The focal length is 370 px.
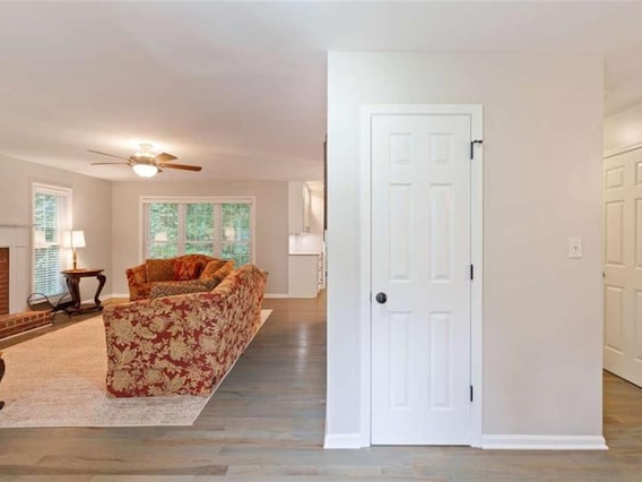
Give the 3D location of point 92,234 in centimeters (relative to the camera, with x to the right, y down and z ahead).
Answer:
(-439, -12, 735)

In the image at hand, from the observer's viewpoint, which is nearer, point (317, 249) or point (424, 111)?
point (424, 111)

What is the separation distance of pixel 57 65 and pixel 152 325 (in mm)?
1960

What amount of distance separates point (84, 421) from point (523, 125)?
11.8 ft

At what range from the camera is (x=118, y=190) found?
792cm

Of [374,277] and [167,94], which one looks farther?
[167,94]

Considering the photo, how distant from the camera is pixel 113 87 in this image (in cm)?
296

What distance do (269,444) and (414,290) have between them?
1339 millimetres

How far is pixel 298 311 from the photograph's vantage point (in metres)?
6.34

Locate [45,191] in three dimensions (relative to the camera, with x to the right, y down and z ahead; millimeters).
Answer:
(-4451, -797, 6221)

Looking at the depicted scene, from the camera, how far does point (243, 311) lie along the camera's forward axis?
13.4ft

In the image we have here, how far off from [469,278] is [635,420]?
1.66 metres

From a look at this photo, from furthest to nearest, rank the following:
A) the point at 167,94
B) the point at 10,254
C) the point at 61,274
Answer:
the point at 61,274 > the point at 10,254 > the point at 167,94

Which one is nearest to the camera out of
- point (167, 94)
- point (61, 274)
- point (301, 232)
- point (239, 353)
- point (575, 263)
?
point (575, 263)

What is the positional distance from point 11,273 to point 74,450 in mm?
4383

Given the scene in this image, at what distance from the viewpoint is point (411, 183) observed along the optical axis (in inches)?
90.4

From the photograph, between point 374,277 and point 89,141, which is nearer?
point 374,277

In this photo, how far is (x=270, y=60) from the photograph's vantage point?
8.10 feet

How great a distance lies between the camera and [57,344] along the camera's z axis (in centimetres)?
452

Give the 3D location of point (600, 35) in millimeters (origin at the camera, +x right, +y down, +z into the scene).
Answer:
(1593, -1167, 2043)

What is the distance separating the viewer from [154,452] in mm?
2318

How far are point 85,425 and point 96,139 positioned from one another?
10.8 ft

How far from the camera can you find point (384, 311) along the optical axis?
2.32 metres
